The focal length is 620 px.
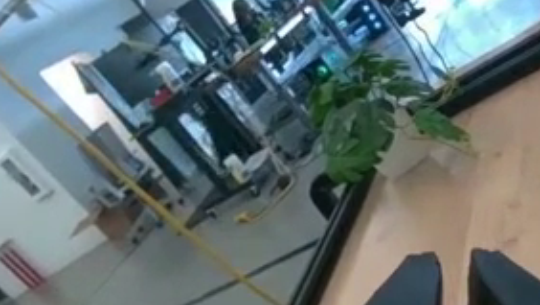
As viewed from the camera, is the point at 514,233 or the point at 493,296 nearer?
the point at 493,296

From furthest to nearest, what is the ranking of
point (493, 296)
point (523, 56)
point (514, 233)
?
point (523, 56), point (514, 233), point (493, 296)

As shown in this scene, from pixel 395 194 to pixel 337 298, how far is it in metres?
0.14

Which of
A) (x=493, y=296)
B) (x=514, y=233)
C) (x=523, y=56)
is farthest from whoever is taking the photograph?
(x=523, y=56)

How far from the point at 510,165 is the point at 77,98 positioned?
424.0 centimetres

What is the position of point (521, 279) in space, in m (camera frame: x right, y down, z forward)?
(0.036, 0.018, 0.085)

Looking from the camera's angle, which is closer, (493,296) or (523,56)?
(493,296)

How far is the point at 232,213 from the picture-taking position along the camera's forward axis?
387.3 cm

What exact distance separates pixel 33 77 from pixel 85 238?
46.59 inches

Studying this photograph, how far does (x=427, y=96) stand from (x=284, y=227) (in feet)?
8.46

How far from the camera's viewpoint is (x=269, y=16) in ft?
13.42

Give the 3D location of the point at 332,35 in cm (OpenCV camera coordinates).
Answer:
(40.2, -73.1, 388.8)

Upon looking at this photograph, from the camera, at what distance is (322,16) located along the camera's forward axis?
3.86m

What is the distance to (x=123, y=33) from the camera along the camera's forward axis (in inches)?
174.61

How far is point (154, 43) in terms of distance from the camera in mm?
4225

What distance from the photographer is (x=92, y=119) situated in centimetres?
443.6

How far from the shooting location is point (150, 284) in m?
3.77

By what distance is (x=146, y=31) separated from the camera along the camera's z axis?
168.56 inches

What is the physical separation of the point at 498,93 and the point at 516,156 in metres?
0.17

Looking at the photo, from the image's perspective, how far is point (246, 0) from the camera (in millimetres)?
4400

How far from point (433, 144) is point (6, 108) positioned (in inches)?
174.13

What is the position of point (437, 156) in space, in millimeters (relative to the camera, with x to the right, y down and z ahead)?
(172, 4, 616)
